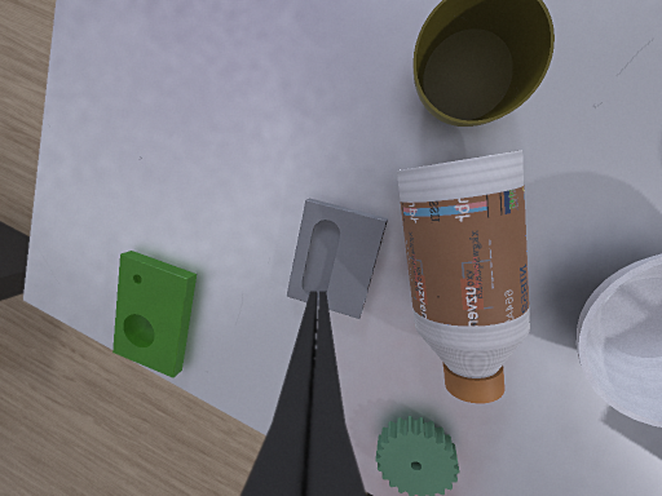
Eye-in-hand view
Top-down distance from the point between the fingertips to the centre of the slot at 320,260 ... 2.5 centimeters
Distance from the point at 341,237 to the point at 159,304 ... 14.5 centimeters
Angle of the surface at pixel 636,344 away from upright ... 90°
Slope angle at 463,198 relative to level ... 3°
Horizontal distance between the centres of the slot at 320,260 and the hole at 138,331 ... 15.6 centimeters
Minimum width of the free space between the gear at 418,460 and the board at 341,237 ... 8.0 centimeters
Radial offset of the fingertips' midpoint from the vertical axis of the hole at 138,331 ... 18.1 centimeters
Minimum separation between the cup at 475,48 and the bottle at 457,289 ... 1.4 centimeters
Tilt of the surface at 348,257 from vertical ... 90°
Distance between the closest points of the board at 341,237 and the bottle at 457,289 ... 1.4 centimeters
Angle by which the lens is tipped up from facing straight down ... 19°
